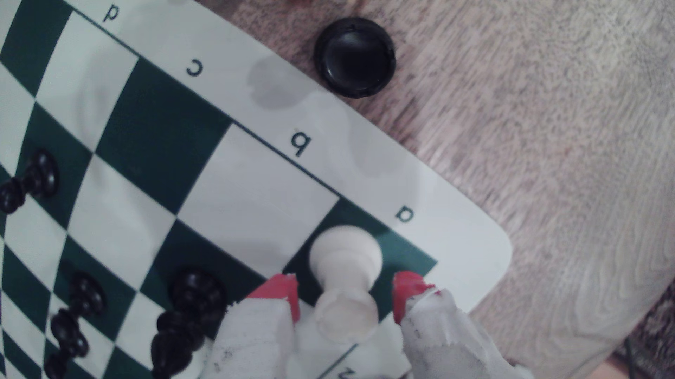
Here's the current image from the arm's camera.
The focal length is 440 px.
Operator: What is the true 3D distance from the point at (30, 217) to the cream rook at (345, 270)? Tell me briefly.
Robot: Straight line: 130mm.
Operator: What is the true 3D distance from the point at (419, 34) to the point at (630, 167)? Tell me briefly.
Robot: Straight line: 88mm.
Operator: What is the true 3D distance from the point at (223, 205) to the point at (64, 288)? Tell me briefly.
Robot: Straight line: 91mm.
Operator: What is the true 3D distance from the point at (483, 64) to the point at (101, 96)? Tell me briefly.
Robot: Straight line: 117mm.
